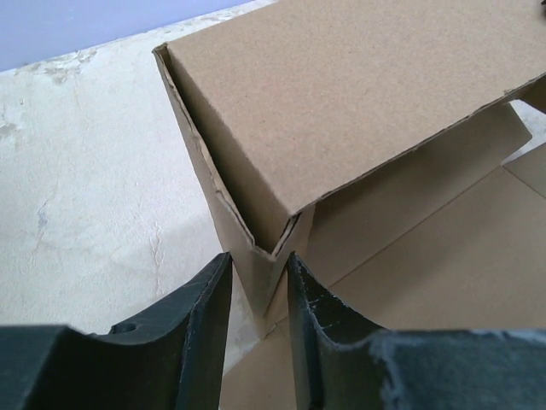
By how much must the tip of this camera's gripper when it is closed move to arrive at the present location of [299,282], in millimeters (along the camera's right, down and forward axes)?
(15, 0, -40)

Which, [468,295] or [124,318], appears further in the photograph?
[468,295]

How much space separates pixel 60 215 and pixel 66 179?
0.128ft

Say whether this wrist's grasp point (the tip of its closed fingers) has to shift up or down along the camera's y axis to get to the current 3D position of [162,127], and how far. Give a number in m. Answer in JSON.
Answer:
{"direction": "up", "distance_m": 0.105}

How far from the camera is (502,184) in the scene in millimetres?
311

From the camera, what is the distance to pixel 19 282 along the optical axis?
23.0cm

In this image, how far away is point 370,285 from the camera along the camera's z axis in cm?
24.4

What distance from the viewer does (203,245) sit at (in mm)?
257

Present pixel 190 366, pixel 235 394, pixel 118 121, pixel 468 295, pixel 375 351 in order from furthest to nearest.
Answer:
pixel 118 121
pixel 468 295
pixel 235 394
pixel 190 366
pixel 375 351

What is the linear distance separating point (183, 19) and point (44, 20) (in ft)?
0.57

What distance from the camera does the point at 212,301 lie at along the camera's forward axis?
3.76 inches

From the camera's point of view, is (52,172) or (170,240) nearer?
(170,240)

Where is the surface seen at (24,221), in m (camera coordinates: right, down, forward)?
(-0.200, 0.011, 0.259)

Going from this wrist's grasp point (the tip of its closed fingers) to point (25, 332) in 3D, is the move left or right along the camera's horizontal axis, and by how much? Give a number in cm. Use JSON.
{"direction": "left", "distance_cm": 1.7}

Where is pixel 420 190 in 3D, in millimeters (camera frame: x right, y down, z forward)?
(124, -15, 289)

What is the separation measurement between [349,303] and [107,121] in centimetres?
28.9

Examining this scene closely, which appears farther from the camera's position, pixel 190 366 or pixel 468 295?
pixel 468 295

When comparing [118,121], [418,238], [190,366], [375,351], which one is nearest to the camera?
[375,351]

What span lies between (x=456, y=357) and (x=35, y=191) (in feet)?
1.09

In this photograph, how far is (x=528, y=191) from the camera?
31.0 centimetres

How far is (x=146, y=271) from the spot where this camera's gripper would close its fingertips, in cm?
13.0

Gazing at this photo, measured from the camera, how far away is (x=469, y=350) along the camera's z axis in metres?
0.03

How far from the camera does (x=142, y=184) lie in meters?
0.29

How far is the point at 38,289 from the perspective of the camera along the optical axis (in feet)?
0.75

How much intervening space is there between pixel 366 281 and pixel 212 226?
0.13 m

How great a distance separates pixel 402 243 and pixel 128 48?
402 mm

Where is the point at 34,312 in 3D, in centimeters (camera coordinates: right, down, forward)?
(-16.2, 6.9, 21.9)
